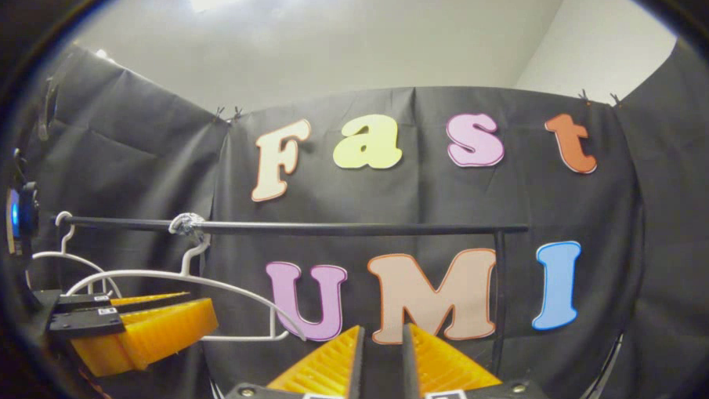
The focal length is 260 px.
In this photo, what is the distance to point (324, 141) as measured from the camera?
0.935 m

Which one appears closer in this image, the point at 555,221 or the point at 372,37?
the point at 555,221

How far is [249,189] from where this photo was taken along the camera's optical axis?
941 mm

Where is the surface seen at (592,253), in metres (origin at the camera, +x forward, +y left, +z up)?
(0.472, -0.700, -0.161)

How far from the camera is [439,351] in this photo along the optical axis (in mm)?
96

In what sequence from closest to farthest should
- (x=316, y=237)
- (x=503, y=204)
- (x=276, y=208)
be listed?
1. (x=503, y=204)
2. (x=316, y=237)
3. (x=276, y=208)

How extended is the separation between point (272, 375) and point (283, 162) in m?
0.875

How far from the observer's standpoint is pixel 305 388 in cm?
7.0

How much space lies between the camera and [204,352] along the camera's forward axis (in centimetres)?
66.2

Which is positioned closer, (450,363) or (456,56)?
(450,363)

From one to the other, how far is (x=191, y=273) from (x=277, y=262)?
37.7 centimetres

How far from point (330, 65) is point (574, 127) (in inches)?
54.24

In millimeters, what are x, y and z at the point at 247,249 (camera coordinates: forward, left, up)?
(826, 386, -194)

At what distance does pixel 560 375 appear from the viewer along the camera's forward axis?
0.357 meters

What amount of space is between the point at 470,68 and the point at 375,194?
61.95 inches

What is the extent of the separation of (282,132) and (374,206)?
60.0 centimetres

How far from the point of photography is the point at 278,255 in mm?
775

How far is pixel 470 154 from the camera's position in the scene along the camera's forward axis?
2.436 ft

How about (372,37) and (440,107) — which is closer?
(440,107)

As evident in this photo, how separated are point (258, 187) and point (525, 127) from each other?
40.87 inches

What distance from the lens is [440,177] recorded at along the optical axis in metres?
0.734

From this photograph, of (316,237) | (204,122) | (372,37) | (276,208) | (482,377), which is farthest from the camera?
(372,37)

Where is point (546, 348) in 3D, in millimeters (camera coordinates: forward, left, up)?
(420, -527, -461)
